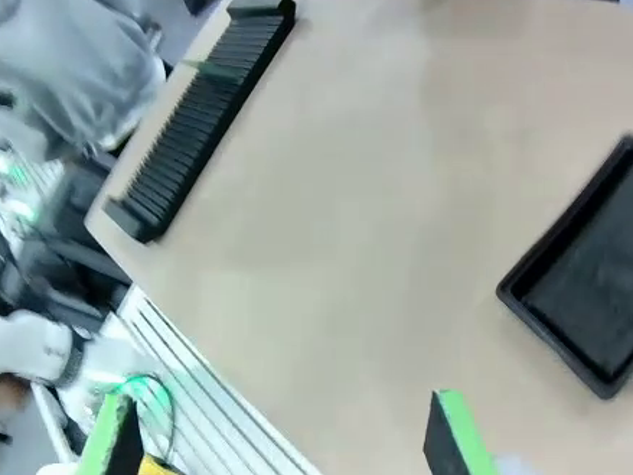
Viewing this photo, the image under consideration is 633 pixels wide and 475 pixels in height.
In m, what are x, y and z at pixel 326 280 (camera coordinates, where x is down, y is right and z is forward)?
(0.048, 0.011, 0.576)

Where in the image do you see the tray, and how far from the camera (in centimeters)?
[620,260], 37.5 centimeters

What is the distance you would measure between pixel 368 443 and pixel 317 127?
16.34 inches

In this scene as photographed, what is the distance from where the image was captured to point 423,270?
0.50 m

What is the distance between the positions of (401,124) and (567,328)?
12.38 inches

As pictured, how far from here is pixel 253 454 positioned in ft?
2.37

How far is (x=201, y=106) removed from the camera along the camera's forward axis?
890 mm

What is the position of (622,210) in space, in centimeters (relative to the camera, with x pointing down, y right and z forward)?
(-2.5, 26.0, 39.0)

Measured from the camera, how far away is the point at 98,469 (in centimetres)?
10.1

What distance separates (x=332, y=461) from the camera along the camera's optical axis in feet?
1.56

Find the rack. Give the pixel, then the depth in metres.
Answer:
[202, 114], 0.871 metres

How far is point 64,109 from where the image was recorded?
142.0cm

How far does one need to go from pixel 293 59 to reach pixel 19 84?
95.8 cm

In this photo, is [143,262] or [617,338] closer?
[617,338]

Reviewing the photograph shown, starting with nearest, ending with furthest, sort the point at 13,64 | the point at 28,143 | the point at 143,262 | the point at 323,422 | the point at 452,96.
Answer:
1. the point at 323,422
2. the point at 452,96
3. the point at 143,262
4. the point at 13,64
5. the point at 28,143

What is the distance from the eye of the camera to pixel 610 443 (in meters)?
0.33

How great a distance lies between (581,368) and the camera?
0.35 metres

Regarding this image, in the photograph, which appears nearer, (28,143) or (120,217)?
(120,217)

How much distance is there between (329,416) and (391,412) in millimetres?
71
